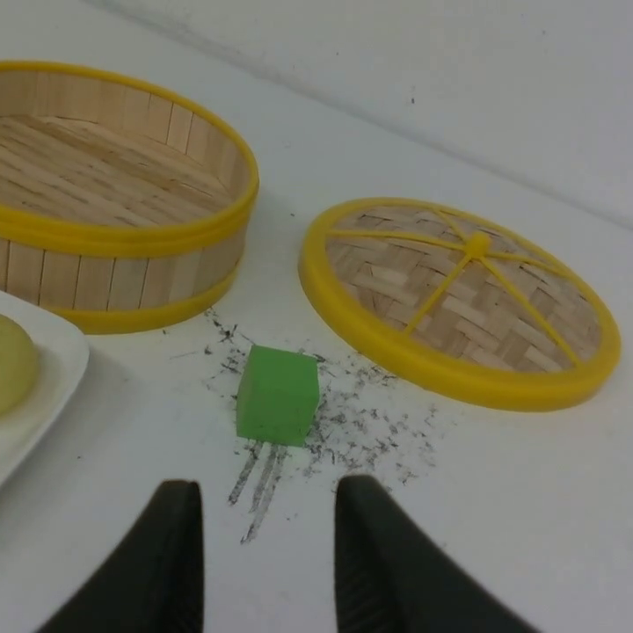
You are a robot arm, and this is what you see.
For a 8 centimetres opening, is the green cube located at 279,394 narrow enough?
Answer:
yes
